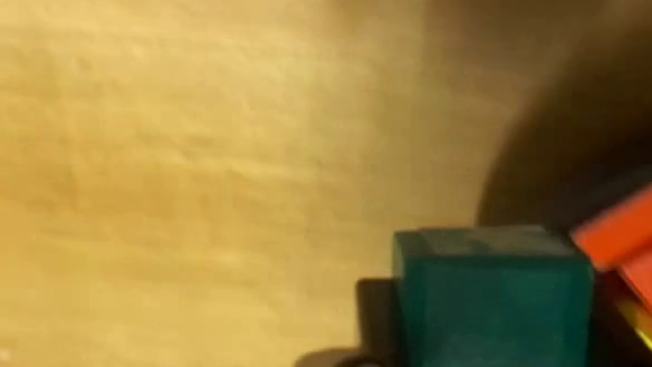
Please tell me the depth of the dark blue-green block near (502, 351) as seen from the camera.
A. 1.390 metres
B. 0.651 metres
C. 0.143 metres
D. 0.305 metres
C

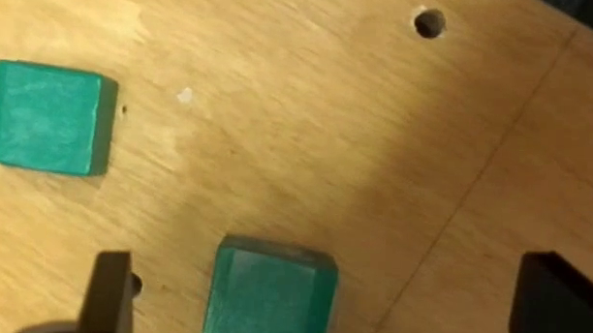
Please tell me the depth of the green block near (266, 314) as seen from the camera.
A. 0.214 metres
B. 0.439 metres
A

